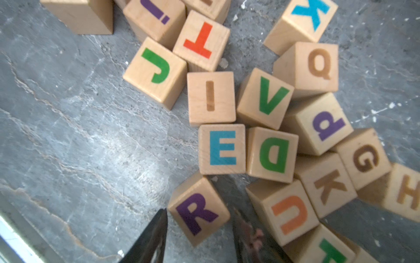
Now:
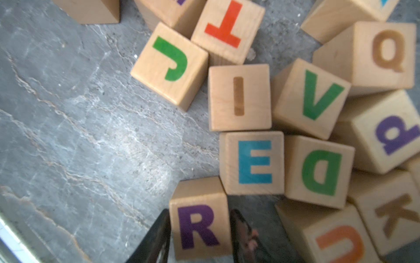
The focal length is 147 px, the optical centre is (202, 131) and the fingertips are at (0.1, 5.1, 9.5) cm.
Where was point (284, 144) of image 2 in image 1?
[246, 134]
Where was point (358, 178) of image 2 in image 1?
[302, 160]
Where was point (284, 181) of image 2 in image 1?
[245, 163]
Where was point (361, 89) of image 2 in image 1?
[302, 92]
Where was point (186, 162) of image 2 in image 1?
[170, 153]
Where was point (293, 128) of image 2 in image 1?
[253, 121]
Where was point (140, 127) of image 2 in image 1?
[130, 123]
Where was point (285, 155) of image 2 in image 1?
[246, 142]
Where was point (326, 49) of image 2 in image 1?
[280, 61]
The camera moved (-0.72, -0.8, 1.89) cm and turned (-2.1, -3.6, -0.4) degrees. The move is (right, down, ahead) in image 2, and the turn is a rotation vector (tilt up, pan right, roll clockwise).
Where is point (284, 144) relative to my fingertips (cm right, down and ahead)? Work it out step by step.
Same point in image 1: (246, 134)
Lens distortion: small
Corrected for the turn = (246, 134) rotated by (2.1, 3.6, 0.4) degrees = (256, 129)
Parallax in x = 256 - 284 = -28 px
Pixels from centre = 256 - 202 = 54 px
Depth = (focal length · move right - pixels from centre · move ahead) / parallax = (147 · (-0.72) - 54 · 1.89) / (-28) = (-105.84 - 102.06) / (-28) = -207.9 / (-28) = 7.4 cm
Right of the camera = (x - centre x) · depth / focal length = (284 - 202) · 7.4 / 147 = 4.1 cm
Down from the camera = (y - centre y) · depth / focal length = (144 - 131) · 7.4 / 147 = 0.7 cm
From the fingertips = (right, down, depth) - fingertips = (4.1, 0.7, 7.4) - (0.1, 5.1, 9.5) = (4.0, -4.4, -2.1) cm
Would closing now pinch that exact spot? no
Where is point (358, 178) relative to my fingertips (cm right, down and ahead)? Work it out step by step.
Same point in image 1: (302, 160)
Lens distortion: small
Corrected for the turn = (302, 160) rotated by (2.1, 3.6, 0.4) degrees = (315, 156)
Parallax in x = 315 - 358 = -43 px
Pixels from centre = 315 - 202 = 113 px
Depth = (focal length · move right - pixels from centre · move ahead) / parallax = (147 · (-0.72) - 113 · 1.89) / (-43) = (-105.84 - 213.57) / (-43) = -319.41 / (-43) = 7.4 cm
Right of the camera ≈ 7.9 cm
Down from the camera ≈ 2.2 cm
From the fingertips = (right, down, depth) - fingertips = (7.9, 2.2, 7.4) - (0.1, 5.1, 9.5) = (7.8, -2.9, -2.1) cm
Would closing now pinch that exact spot? no
